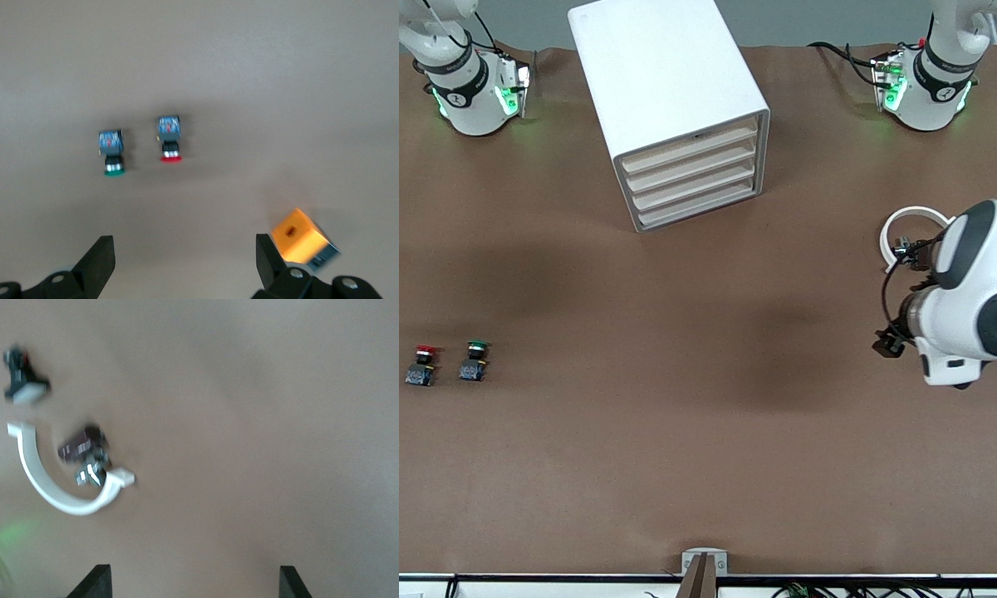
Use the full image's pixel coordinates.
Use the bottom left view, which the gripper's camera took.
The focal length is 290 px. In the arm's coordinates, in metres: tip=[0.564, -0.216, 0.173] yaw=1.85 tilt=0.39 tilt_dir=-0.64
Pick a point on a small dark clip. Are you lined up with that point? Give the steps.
Small dark clip: at (86, 444)
Spot straight below the gripper: (252, 481)
Error right in the image ≈ -0.204 m
Error up in the image ≈ 0.038 m
Image right, in the arm's axes = (cos(yaw), sin(yaw)) = (cos(1.85), sin(1.85)) = (-0.276, 0.961)
Image up, in the arm's axes = (-sin(yaw), cos(yaw)) = (-0.961, -0.276)
Move = error right × image right + error up × image up = -0.204 × (-0.276, 0.961) + 0.038 × (-0.961, -0.276) = (0.020, -0.207) m
Goal = tip + move = (0.564, -0.216) + (0.020, -0.207) = (0.584, -0.423) m
Distance to move = √(0.020² + (-0.207)²) = 0.208 m
Lined up (within 0.02 m)? 0.208 ≥ 0.02, so no
